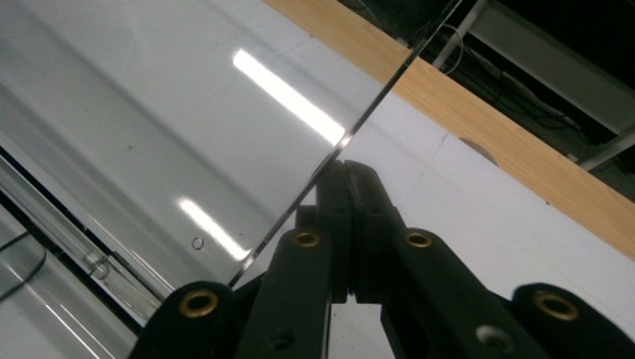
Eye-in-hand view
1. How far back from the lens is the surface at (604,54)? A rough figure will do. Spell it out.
One hundred eleven centimetres
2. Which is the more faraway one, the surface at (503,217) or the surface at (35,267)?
The surface at (503,217)
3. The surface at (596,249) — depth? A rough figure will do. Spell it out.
Twenty centimetres
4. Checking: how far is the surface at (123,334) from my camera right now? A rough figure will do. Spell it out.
Eleven centimetres
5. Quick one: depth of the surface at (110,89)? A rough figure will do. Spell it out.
Seventeen centimetres
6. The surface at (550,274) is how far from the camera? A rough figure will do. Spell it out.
Eighteen centimetres
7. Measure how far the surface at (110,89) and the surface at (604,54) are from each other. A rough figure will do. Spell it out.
One hundred fifty centimetres
